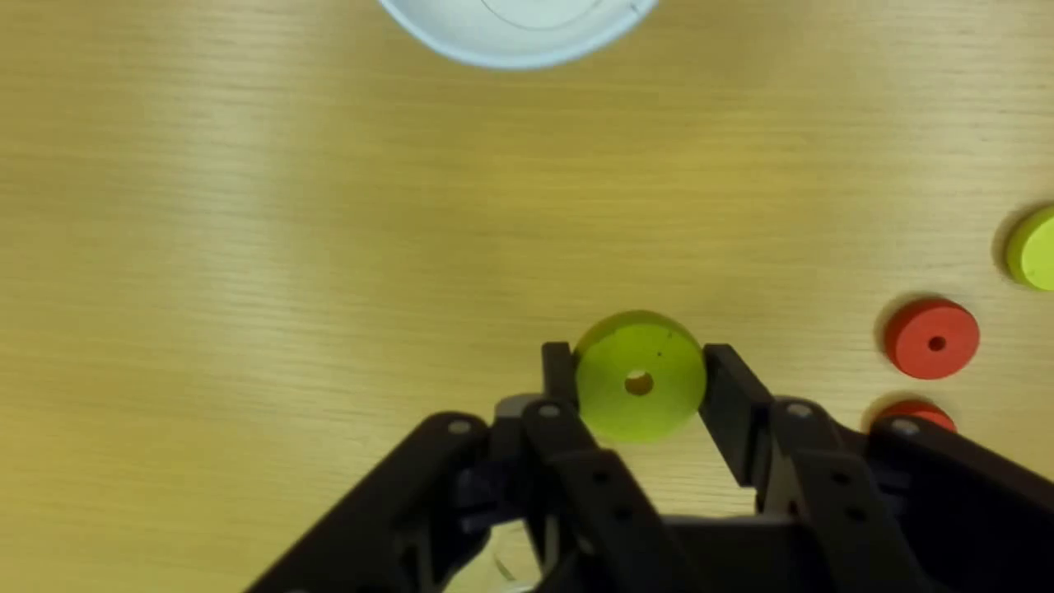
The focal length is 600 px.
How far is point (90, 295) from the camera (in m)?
0.298
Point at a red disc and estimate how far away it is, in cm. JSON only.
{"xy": [935, 340], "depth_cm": 27.2}
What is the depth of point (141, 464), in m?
0.332
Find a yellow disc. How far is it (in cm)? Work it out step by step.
Pixel: (611, 392)
Opposite edges: (633, 311), (648, 443)
Size in pixels = sqrt((648 - 633)**2 + (443 - 311)**2) = 133 px
Actual size ~ 3.6 cm
Depth = focal length * actual size / size in pixels = 600 * 3.6 / 133 = 16.2 cm
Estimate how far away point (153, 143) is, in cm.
27.0
